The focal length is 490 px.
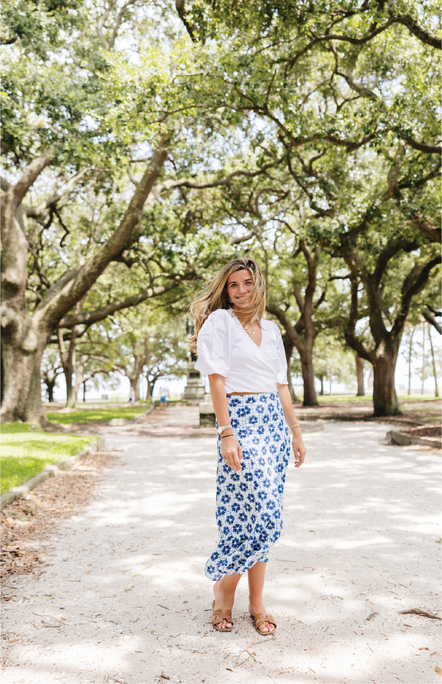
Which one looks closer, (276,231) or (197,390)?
(276,231)

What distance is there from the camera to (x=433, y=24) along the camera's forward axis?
9500 millimetres

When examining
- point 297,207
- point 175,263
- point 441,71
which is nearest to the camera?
point 441,71

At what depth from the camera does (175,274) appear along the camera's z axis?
49.3 feet

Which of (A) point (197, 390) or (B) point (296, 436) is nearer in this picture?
(B) point (296, 436)

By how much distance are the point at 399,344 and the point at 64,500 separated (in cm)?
1371

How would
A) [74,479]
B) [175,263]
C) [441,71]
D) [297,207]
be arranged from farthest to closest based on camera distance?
[297,207] → [175,263] → [441,71] → [74,479]

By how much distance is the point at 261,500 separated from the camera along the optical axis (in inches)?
107

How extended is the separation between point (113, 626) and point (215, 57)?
30.2ft

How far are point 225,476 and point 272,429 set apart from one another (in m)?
0.39

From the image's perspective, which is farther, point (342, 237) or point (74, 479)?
point (342, 237)

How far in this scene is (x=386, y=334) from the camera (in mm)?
16500

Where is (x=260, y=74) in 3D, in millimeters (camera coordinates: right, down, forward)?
(724, -4941, 9023)

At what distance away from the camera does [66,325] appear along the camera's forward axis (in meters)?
14.5

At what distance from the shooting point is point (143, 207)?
499 inches

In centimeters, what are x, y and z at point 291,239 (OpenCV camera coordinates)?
(320, -465, 2223)

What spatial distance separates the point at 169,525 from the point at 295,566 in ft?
5.38

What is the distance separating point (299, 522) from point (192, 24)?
31.3 feet

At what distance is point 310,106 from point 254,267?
41.6 ft

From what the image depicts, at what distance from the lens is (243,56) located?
8977 millimetres

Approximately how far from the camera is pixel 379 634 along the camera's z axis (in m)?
2.67

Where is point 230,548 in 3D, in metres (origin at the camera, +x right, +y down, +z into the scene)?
(0.06, 1.20, 2.84)

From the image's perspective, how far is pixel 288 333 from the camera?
22.3 meters
